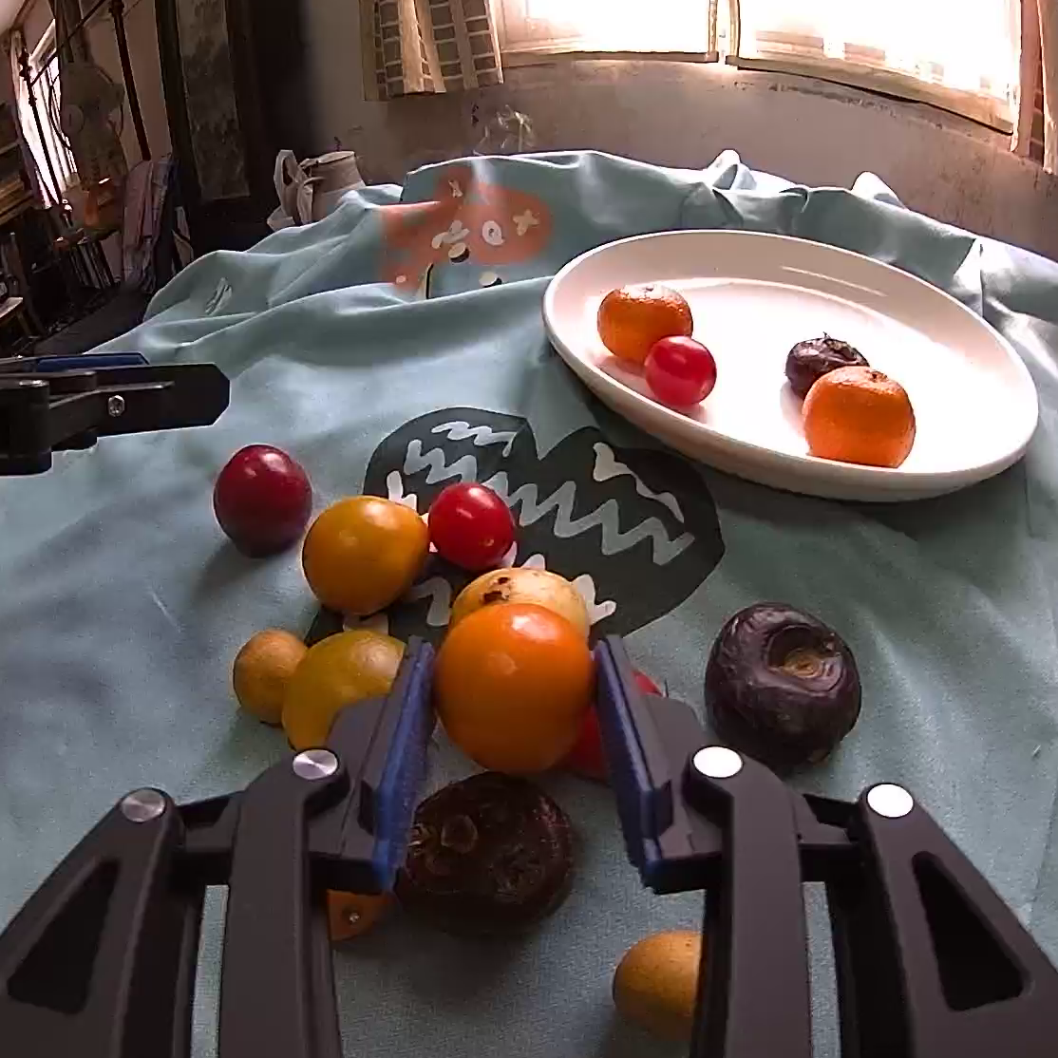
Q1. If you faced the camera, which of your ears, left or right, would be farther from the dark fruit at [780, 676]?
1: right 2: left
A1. 1: right

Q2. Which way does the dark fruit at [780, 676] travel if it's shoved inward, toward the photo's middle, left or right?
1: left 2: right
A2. 1: left

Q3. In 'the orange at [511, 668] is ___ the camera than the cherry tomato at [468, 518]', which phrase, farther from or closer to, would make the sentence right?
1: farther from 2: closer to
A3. 2: closer to

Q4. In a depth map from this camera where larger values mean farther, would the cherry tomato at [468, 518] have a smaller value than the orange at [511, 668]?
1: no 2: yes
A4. 1: no

